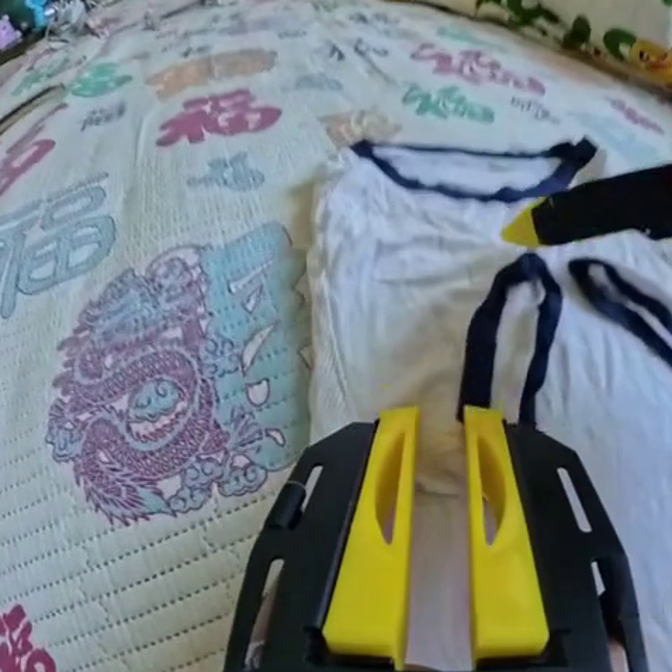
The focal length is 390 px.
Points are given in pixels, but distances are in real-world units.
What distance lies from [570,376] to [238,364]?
0.17m

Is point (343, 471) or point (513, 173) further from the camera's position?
point (513, 173)

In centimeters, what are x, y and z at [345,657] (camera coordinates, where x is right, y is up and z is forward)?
(-0.2, -5.5, 5.4)

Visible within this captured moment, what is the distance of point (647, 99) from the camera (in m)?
0.58

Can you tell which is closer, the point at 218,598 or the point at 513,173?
the point at 218,598

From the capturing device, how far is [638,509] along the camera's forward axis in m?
0.14

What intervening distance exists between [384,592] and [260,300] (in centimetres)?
16.9

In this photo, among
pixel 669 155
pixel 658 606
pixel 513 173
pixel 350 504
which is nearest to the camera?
pixel 350 504

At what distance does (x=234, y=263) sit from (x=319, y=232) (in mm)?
52

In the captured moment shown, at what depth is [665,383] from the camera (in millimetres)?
177

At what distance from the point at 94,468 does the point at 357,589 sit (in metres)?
0.15

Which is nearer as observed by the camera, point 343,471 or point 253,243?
point 343,471

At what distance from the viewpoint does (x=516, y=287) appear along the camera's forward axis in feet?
0.69

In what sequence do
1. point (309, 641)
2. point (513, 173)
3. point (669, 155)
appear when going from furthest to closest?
point (669, 155) > point (513, 173) > point (309, 641)

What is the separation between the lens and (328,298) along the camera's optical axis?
20.8cm

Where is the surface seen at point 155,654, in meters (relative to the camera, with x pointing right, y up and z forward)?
(-0.082, -0.118, 0.119)

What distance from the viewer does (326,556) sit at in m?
0.07

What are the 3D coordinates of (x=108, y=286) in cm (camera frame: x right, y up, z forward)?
(-13.7, 3.3, 22.4)

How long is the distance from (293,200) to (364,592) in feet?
0.80

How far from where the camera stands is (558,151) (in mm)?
313

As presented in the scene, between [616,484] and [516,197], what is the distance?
213 mm

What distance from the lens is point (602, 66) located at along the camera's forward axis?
63.4 centimetres

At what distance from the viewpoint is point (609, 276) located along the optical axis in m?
0.22
